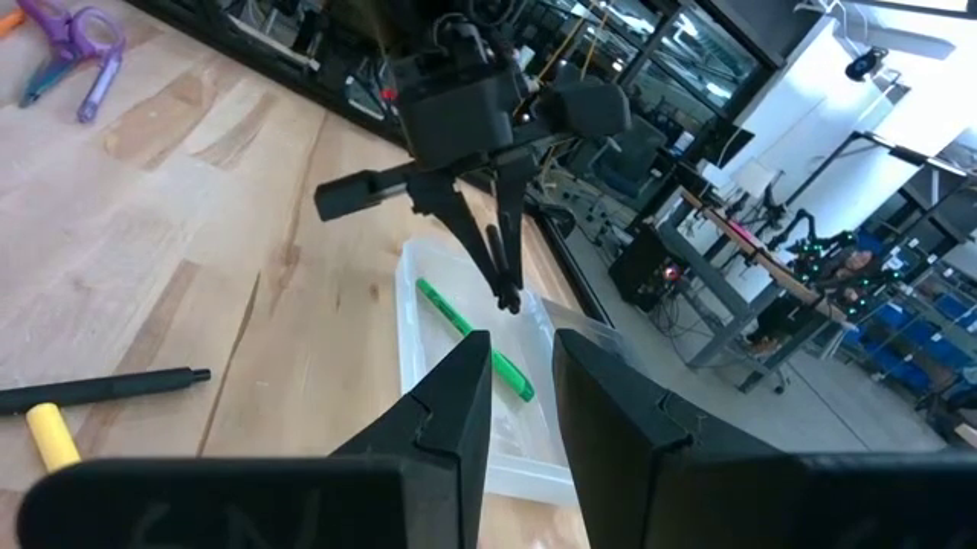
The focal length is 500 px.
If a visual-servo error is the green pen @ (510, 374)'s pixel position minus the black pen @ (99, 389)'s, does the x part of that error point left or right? Right.
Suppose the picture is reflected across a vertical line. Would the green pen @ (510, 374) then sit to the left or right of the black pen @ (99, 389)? Left.
